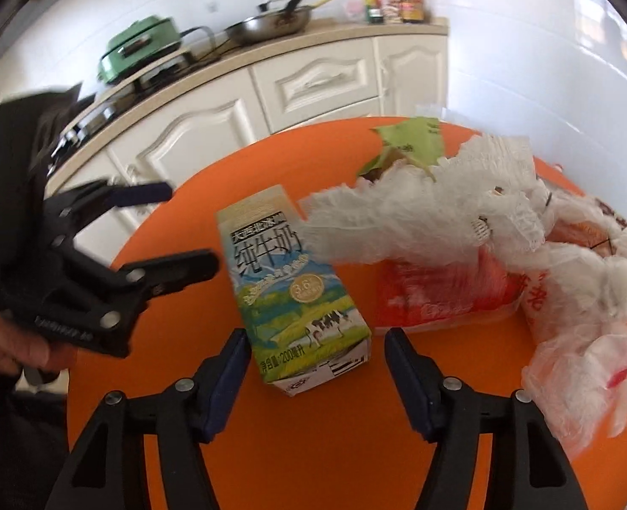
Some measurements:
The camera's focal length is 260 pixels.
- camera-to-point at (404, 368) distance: 8.3 centimeters
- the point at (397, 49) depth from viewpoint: 64.4 centimeters
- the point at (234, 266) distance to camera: 13.0 centimeters
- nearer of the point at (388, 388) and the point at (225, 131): the point at (388, 388)
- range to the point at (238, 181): 24.5 centimeters
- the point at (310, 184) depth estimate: 21.5 centimeters
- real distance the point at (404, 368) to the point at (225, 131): 70.1 centimeters
